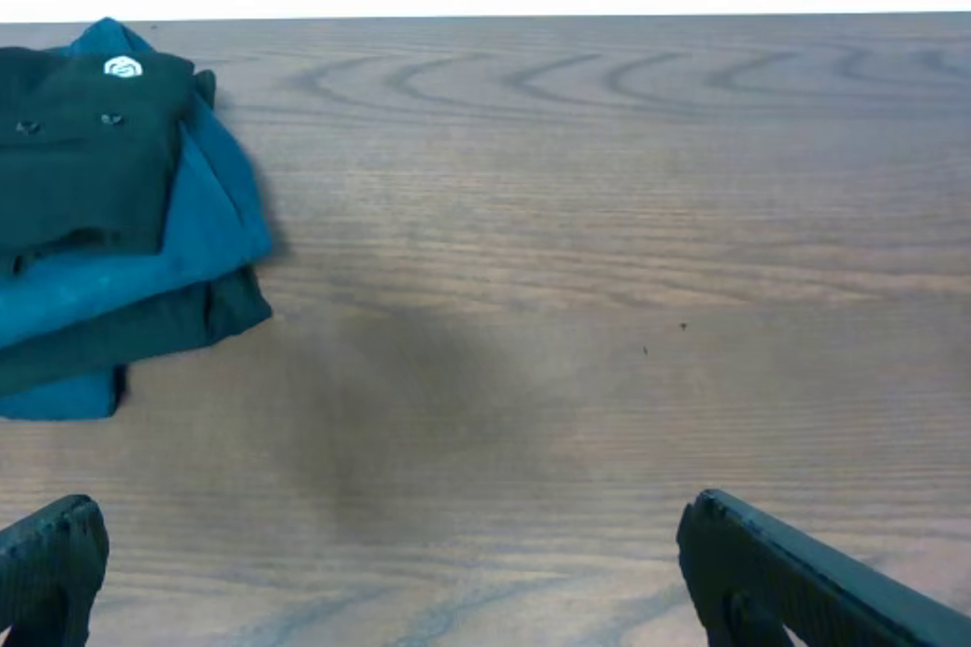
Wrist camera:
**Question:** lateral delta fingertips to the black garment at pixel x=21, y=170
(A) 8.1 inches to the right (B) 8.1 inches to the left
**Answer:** B

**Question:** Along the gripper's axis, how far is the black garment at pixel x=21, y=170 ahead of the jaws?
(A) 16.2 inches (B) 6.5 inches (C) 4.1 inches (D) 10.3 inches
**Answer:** D

